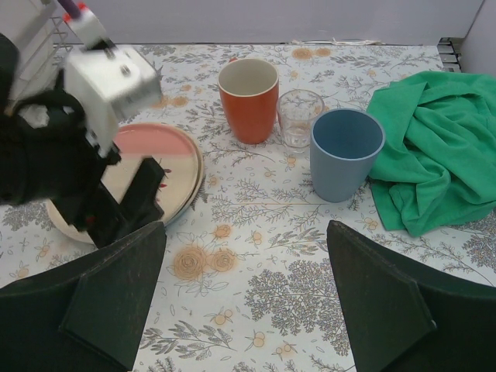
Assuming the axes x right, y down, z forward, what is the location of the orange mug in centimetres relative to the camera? 0.1, -15.5, 43.5
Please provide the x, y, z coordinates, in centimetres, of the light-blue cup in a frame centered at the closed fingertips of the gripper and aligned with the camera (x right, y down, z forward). 12.4, -8.0, 22.1
